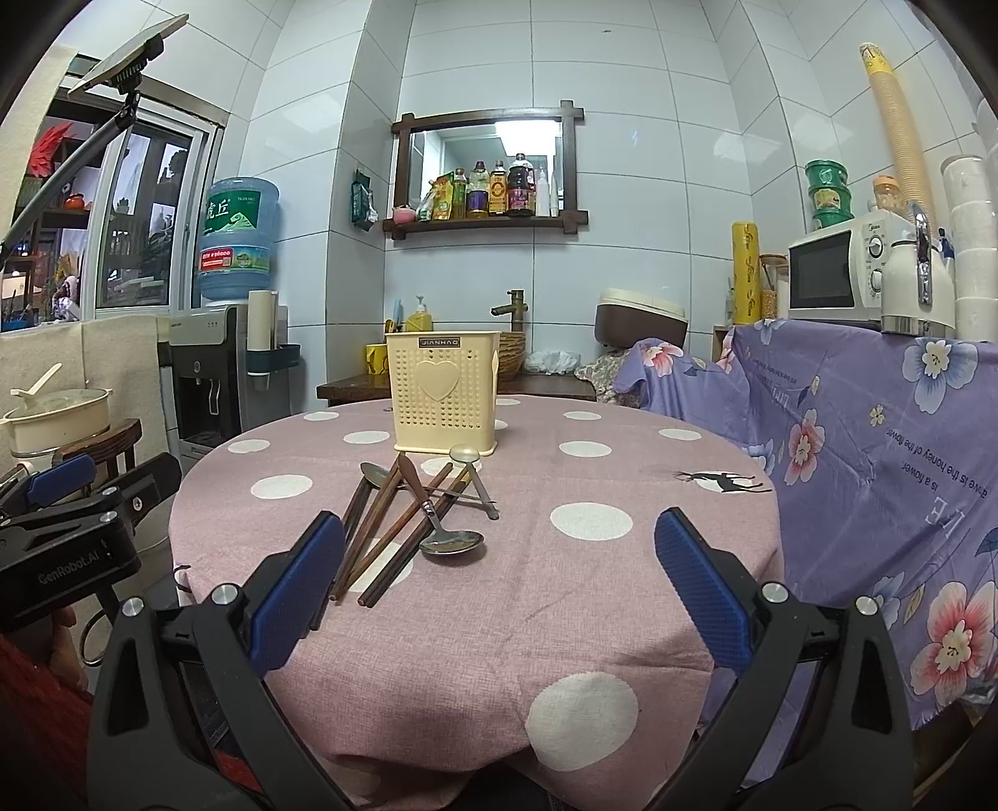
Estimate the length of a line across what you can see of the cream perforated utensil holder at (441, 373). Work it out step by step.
Real size ≈ 13.3 cm
Edge pixels: (392, 393), (495, 393)
Size in pixels = 495 - 392 = 103 px
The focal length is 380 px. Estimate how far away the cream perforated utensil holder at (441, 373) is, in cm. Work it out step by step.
Distance from the camera = focal length × real size / size in pixels = 380 × 13.3 / 103 = 49.1 cm
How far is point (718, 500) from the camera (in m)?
0.331
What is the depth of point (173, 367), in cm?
87.4
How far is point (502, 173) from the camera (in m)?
1.205
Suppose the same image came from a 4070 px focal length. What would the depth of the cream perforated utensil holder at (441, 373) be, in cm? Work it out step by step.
Distance from the camera = focal length × real size / size in pixels = 4070 × 13.3 / 103 = 525.5 cm
